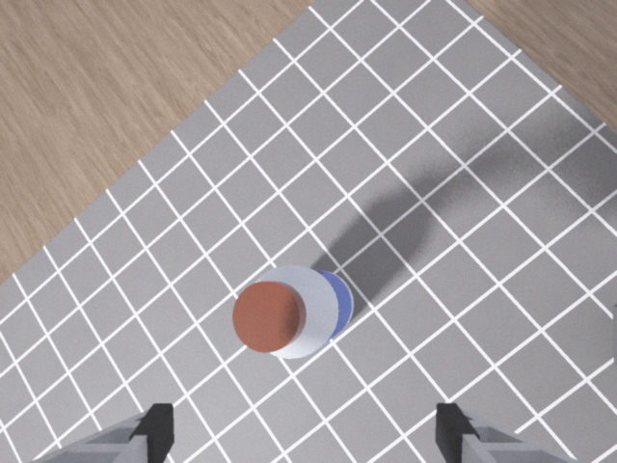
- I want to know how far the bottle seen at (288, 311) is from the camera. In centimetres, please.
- 17.1 centimetres
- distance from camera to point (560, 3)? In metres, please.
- 1.201 metres
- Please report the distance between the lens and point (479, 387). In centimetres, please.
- 26.7 centimetres
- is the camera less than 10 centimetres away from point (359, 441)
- no
